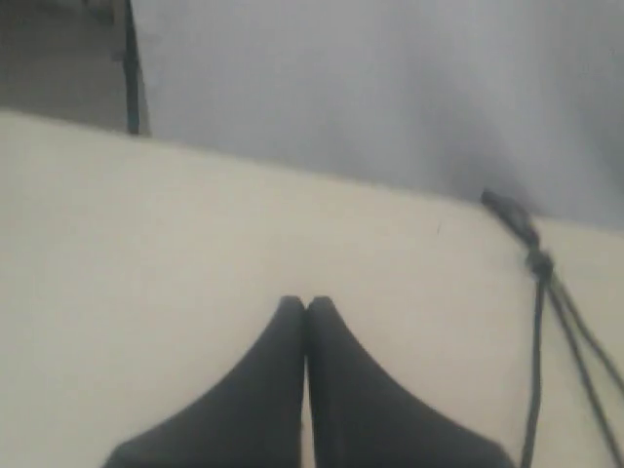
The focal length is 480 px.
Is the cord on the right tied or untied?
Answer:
Tied in a knot
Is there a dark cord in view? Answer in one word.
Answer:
Yes
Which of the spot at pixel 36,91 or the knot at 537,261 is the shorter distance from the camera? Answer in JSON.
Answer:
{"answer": "knot at 537,261"}
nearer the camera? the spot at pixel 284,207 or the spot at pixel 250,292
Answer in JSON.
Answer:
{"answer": "spot at pixel 250,292"}
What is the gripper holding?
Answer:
Nothing visible
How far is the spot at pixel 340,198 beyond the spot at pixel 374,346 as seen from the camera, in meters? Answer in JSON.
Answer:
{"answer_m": 0.183}
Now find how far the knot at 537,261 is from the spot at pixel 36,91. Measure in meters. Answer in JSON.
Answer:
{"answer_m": 2.099}
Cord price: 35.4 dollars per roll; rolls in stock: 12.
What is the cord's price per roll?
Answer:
35.4 dollars
